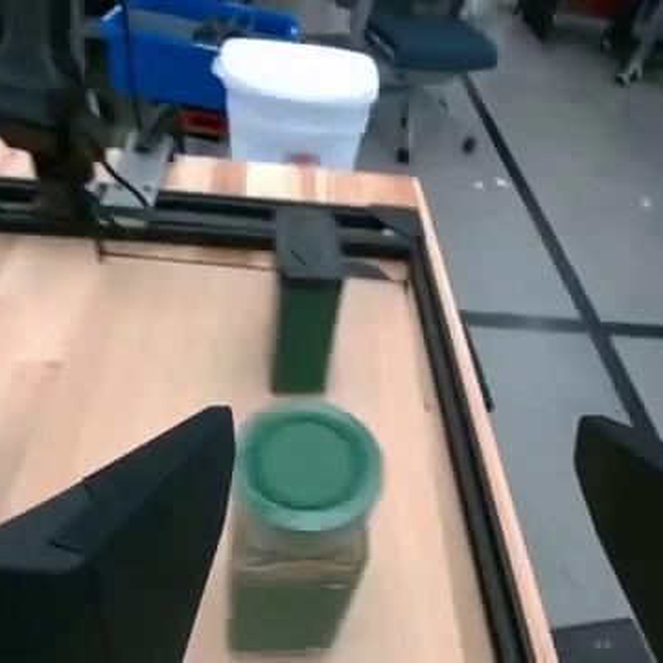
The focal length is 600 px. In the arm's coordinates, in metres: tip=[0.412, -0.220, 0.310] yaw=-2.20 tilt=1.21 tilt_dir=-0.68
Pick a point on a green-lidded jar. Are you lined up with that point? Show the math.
Green-lidded jar: pixel (301, 498)
Going straight down, the gripper lands: below the picture
Gap right in the picture ≈ -0.016 m
Gap up in the picture ≈ 0.022 m
Picture right, in the arm's axes = (cos(yaw), sin(yaw)) = (cos(-2.20), sin(-2.20)) = (-0.589, -0.808)
Picture up, in the arm's axes = (-sin(yaw), cos(yaw)) = (0.808, -0.589)
Move = gap right × picture right + gap up × picture up = -0.016 × (-0.589, -0.808) + 0.022 × (0.808, -0.589) = (0.027, 0.000) m
New position = tip + move = (0.412, -0.220) + (0.027, 0.000) = (0.439, -0.220) m
Length of the move = √(0.027² + 0.000²) = 0.027 m
Lined up (within 0.02 m)? 0.027 ≥ 0.02, so no
